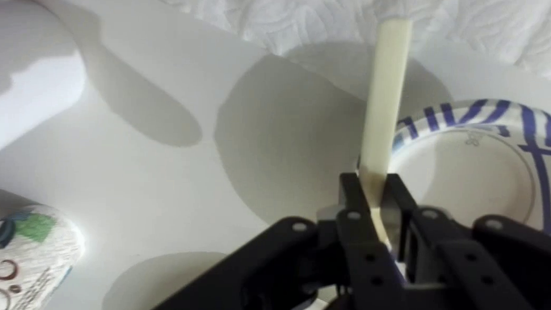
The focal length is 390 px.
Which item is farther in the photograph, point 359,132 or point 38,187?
point 38,187

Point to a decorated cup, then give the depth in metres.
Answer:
(14, 273), 0.263 metres

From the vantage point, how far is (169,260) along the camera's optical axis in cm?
31.9

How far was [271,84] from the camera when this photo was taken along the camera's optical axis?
0.777 ft

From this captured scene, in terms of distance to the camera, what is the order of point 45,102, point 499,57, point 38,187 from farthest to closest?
point 38,187 → point 45,102 → point 499,57

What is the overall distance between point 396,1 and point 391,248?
0.132 meters

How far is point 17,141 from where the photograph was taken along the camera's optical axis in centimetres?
29.3

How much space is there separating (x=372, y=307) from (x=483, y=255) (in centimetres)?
3.8

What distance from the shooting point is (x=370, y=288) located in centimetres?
8.6

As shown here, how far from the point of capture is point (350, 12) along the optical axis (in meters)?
0.208

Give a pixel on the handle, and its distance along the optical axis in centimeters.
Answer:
(387, 90), 14.3 centimeters

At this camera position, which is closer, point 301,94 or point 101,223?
point 301,94

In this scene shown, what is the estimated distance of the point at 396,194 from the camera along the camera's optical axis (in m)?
0.145

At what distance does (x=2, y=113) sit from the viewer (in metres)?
0.202

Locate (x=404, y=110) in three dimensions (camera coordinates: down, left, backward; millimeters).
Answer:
(-27, -78, -227)

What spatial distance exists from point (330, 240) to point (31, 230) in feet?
0.841

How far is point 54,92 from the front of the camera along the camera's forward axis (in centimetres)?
23.7

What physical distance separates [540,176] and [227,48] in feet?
0.660

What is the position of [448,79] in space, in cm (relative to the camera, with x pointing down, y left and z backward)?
(-4.3, -9.9, -21.5)
